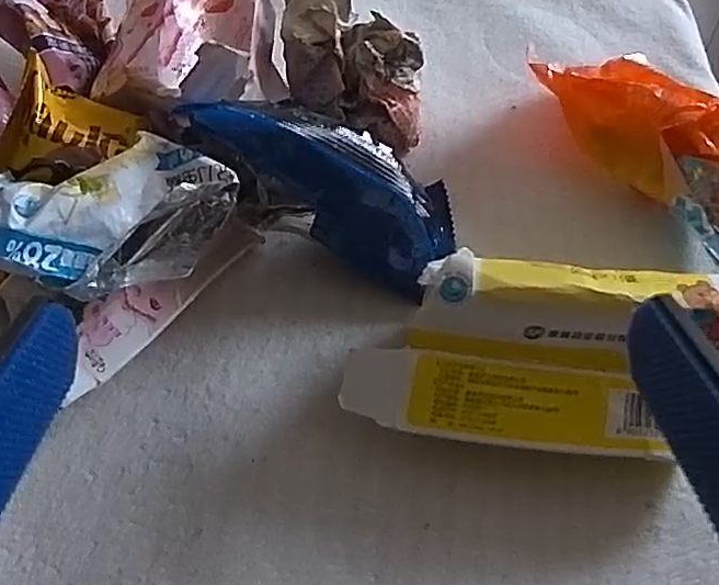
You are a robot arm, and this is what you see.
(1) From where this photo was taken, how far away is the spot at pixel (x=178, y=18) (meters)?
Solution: Close to 0.255 meters.
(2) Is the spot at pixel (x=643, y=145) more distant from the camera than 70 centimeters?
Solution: No
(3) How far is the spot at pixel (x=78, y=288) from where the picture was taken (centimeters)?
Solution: About 19.9 centimeters from the camera.
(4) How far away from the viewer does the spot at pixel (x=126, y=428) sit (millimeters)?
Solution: Around 232 millimeters.
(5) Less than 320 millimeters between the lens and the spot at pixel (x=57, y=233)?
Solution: Yes
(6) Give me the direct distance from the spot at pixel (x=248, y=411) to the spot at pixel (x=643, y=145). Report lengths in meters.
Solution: About 0.198 meters, straight-line.
